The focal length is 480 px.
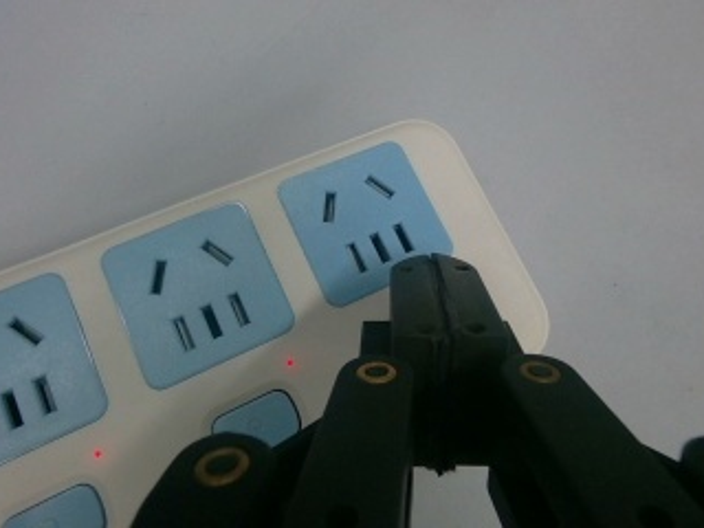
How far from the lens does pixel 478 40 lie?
170 mm

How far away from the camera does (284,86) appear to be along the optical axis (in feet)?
0.52

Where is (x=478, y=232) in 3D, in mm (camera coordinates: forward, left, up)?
(119, -32, 8)

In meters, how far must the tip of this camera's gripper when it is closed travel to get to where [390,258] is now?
0.01

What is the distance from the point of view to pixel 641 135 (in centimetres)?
16.6

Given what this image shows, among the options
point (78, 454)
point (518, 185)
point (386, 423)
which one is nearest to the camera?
point (386, 423)

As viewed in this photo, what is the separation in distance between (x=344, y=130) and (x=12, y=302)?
0.10m

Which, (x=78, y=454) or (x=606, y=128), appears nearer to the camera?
(x=78, y=454)

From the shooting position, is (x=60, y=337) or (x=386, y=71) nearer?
(x=60, y=337)

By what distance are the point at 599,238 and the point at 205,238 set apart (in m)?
0.12

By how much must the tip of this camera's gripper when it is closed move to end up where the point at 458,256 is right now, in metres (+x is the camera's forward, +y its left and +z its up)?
(0.005, -0.009, 0.009)

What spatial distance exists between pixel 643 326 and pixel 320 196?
113mm

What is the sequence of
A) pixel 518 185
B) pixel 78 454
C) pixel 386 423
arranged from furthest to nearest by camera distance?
pixel 518 185 > pixel 78 454 > pixel 386 423

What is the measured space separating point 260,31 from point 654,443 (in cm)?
18.5

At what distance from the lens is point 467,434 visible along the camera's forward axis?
0.08 metres

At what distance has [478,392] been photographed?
0.08 metres

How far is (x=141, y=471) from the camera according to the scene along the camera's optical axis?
0.10 m

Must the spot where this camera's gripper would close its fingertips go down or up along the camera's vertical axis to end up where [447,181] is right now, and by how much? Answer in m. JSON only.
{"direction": "up", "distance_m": 0.029}

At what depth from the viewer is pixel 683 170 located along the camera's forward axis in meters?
0.16

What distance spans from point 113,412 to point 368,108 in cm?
11.5

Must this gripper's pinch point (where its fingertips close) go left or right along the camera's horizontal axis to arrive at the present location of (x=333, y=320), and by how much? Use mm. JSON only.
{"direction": "left", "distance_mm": 22}

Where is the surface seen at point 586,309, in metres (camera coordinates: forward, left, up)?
(0.149, -0.076, -0.015)

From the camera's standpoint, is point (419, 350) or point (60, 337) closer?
point (419, 350)

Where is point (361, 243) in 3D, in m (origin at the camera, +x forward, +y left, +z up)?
(0.116, -0.003, 0.005)

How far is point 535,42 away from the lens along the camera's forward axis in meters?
0.17

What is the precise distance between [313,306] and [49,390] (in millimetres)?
57

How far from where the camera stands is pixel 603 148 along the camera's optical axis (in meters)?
0.16
